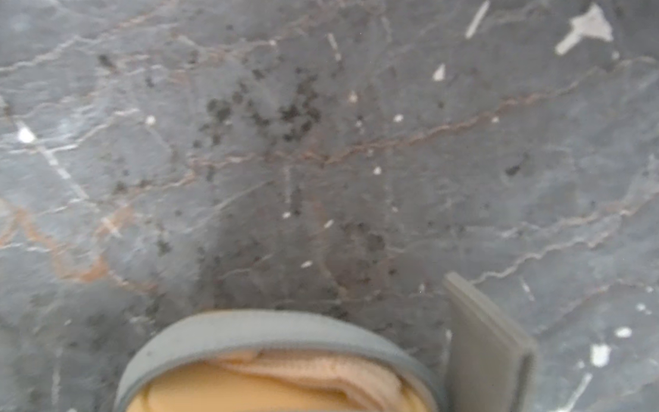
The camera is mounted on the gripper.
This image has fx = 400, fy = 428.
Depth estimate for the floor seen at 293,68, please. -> approx. 93 millimetres
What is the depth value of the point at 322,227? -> approx. 102 millimetres
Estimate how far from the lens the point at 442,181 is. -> approx. 98 millimetres
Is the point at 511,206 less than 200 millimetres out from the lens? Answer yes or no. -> yes
